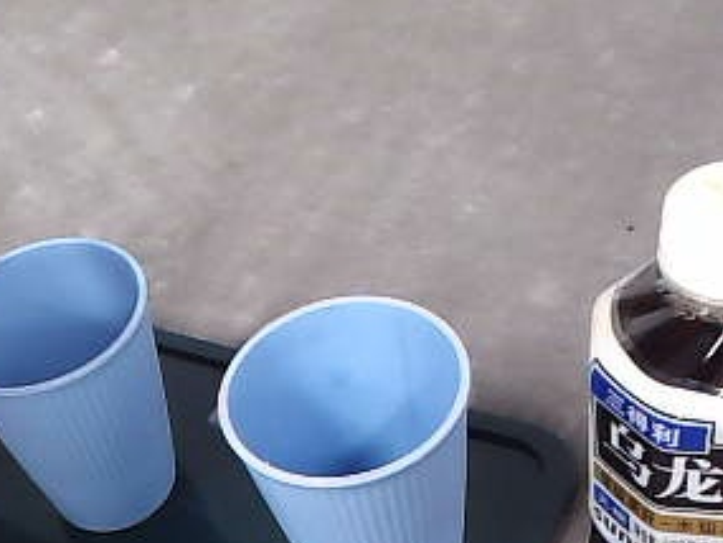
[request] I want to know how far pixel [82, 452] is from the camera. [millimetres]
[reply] Looks like 423 mm.
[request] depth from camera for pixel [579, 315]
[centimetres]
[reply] That's 52.8 cm.
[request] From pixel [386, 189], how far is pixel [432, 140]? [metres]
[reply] I get 0.044 m.
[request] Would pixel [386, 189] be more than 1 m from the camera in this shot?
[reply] No
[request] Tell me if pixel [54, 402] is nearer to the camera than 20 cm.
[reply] No
